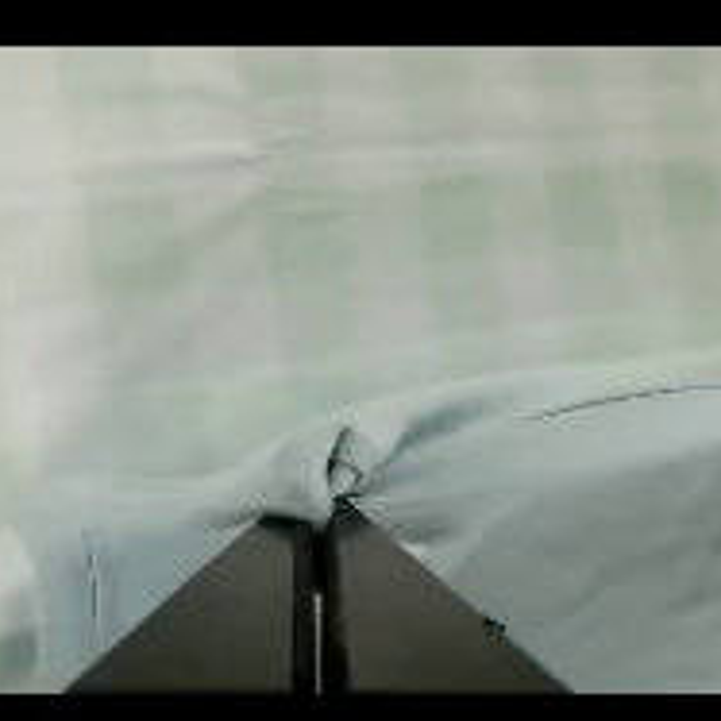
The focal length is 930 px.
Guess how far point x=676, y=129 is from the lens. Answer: 52.6cm
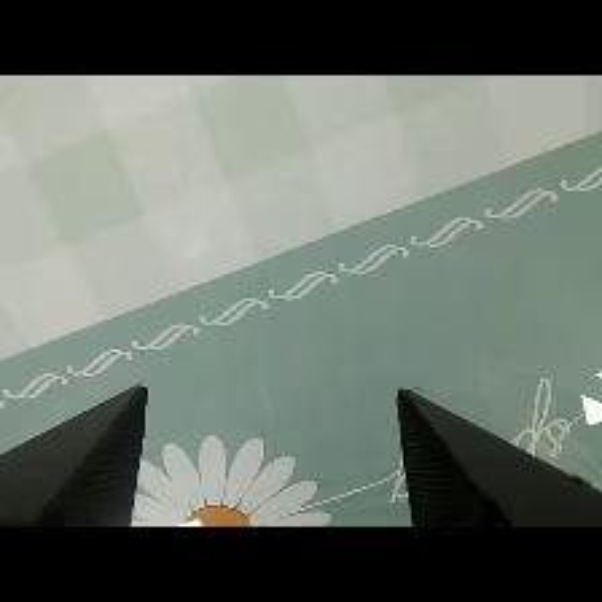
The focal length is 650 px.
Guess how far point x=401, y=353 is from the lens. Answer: 31.9cm
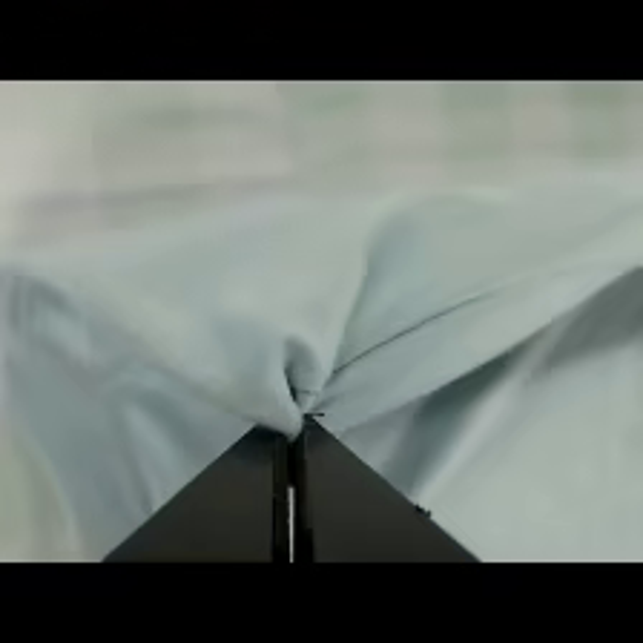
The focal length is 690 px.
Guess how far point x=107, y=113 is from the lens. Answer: 25.5cm
